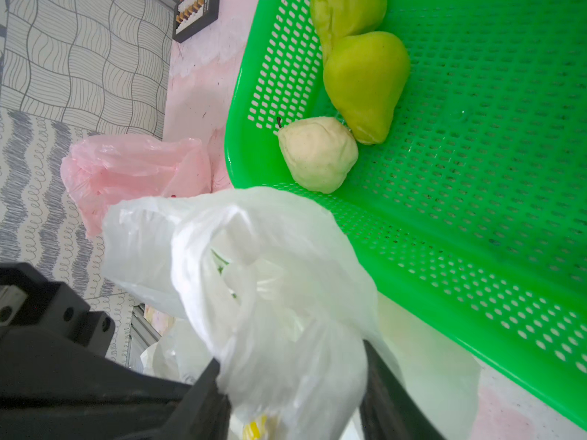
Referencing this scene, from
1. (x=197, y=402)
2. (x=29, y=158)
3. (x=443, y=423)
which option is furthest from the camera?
(x=29, y=158)

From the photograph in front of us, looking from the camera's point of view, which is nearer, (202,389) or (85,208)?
(202,389)

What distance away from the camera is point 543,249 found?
0.587 feet

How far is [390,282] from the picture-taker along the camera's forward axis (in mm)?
153

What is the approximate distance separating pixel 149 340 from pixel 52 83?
0.53 m

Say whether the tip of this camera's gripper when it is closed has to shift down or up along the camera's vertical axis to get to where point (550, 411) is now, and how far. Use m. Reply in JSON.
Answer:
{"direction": "down", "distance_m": 0.078}

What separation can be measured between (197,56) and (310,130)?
1.322 ft

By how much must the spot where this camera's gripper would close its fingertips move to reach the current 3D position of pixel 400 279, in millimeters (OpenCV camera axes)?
(65, -15, 56)

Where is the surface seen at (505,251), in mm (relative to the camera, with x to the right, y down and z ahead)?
(164, 23, 192)

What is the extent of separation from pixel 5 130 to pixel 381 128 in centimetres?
63.1

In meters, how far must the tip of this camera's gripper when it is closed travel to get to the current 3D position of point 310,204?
0.06

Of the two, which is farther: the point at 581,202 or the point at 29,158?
the point at 29,158

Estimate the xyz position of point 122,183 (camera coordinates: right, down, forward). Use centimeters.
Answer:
(-24.3, -4.9, 34.8)

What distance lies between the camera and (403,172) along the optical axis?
24.0 centimetres

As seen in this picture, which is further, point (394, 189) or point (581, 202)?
point (394, 189)

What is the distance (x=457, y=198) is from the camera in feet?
0.70

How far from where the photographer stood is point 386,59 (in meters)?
0.19

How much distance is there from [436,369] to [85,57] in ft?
2.48

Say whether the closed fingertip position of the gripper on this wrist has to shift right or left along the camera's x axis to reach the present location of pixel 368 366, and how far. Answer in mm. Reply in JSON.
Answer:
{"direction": "right", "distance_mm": 24}

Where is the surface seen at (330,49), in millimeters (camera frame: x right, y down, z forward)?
(37, -162, 247)

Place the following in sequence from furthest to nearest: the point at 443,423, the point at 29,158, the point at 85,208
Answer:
the point at 29,158, the point at 85,208, the point at 443,423

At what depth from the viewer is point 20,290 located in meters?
0.11

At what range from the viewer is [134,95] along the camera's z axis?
22.54 inches

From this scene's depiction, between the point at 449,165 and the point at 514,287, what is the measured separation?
0.328ft

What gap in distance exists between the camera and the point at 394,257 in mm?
174

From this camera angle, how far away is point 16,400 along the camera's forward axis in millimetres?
83
